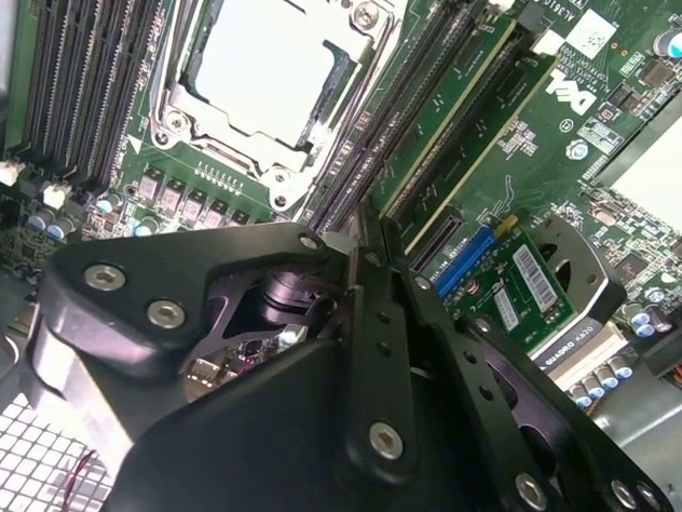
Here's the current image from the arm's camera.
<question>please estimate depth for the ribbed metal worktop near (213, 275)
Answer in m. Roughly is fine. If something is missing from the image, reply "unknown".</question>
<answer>unknown</answer>
<question>Now find how far the surface at (630, 353) is from the surface at (42, 58). Answer in m. Roughly is fine.</question>
<answer>The 3D distance between the surface at (42, 58) and the surface at (630, 353) comes to 0.30 metres.</answer>
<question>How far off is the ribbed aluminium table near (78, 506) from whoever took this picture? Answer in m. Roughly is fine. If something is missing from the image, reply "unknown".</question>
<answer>unknown</answer>
<question>Do you have the CPU socket in sight? (yes/no)</question>
<answer>Yes.</answer>
<question>Let me know the depth of the surface at (55, 340). Answer in m. Roughly is fine.</question>
<answer>The distance between the lens and the surface at (55, 340) is 0.07 metres.</answer>
<question>So how far away from us is the ram near (449, 113) in this picture? Answer in m. Roughly is fine. If something is missing from the image, reply "unknown".</question>
<answer>Measured from the camera, the ram near (449, 113) is 0.15 metres away.</answer>
